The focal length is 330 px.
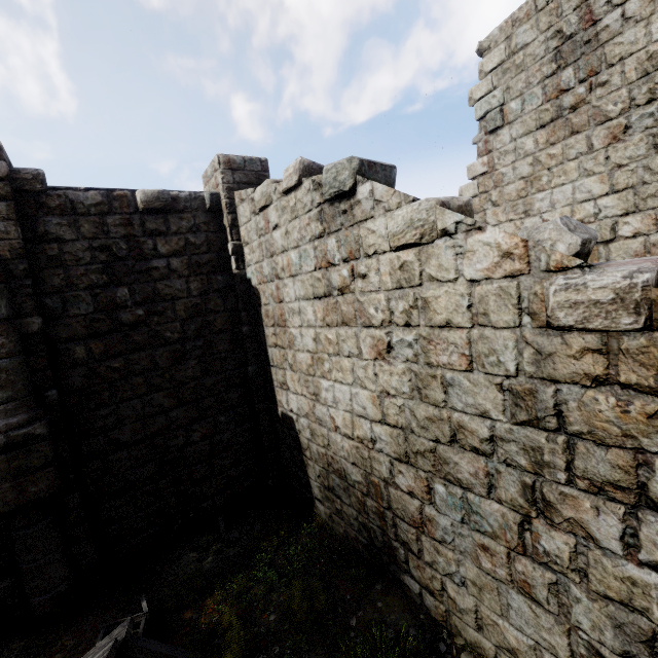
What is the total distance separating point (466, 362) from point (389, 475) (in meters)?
2.31

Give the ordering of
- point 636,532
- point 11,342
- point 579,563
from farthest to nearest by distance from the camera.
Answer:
point 11,342 → point 579,563 → point 636,532

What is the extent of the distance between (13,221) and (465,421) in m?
7.78

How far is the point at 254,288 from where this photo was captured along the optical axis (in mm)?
7715

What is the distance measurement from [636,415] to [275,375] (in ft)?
20.5

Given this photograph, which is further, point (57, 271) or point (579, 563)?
point (57, 271)

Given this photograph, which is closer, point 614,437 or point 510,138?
point 614,437

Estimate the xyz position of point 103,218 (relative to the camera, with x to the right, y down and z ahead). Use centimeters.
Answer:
(-454, -222, 661)

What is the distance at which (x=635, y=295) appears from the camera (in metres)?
2.30

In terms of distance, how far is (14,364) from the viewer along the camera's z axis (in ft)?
18.0

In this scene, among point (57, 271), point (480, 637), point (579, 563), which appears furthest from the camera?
point (57, 271)

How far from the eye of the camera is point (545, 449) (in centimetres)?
302

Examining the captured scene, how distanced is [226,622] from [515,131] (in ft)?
35.1

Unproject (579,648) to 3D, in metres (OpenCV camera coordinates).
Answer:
(2.36, 3.00, 3.10)

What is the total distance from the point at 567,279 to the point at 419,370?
186 cm

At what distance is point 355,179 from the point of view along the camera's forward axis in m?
4.32

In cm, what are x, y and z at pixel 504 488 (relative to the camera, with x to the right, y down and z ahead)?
(182, 166, 342)

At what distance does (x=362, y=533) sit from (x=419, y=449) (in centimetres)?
263

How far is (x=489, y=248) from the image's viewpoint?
3109mm

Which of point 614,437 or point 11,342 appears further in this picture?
point 11,342

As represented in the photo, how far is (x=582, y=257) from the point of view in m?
2.84

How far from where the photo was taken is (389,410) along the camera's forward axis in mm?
4602

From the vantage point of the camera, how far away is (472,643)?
13.6 ft
